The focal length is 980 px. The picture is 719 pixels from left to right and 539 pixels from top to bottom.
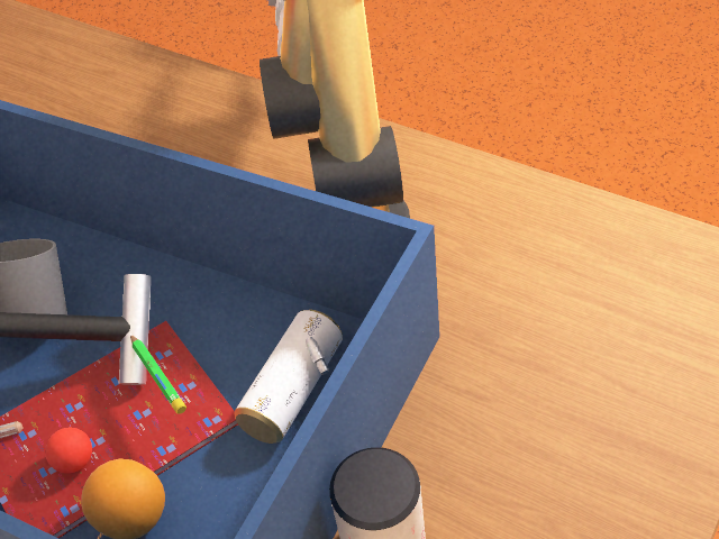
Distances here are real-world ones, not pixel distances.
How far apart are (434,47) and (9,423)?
5.929 ft

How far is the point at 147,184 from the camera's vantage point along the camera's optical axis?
103.6cm

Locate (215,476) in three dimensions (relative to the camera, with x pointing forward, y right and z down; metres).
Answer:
(0.932, -0.137, 0.197)

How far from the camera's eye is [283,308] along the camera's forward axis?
105.8 centimetres

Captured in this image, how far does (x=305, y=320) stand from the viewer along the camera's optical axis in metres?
0.977

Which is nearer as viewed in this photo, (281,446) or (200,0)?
(281,446)

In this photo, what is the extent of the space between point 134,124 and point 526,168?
0.514 metres

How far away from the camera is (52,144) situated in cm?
106.4

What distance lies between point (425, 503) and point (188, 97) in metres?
0.675

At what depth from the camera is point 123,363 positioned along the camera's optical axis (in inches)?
38.51

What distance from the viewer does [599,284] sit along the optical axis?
1043 mm

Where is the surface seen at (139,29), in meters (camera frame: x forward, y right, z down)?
(2.706, -0.606, -0.662)

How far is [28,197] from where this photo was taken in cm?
117.8

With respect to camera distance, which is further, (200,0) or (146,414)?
(200,0)

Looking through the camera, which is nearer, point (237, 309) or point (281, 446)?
point (281, 446)

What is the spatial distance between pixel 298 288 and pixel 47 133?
316 mm

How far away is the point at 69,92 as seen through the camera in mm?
1344
